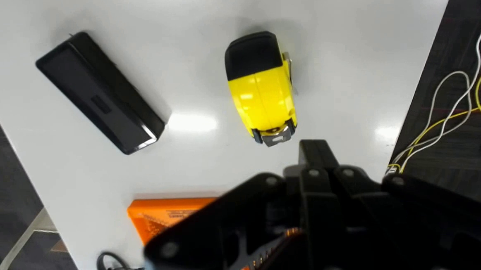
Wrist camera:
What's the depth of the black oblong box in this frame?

I'd estimate 269 millimetres.

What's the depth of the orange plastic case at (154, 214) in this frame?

I'd estimate 399 millimetres.

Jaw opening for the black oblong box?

roughly 53 millimetres

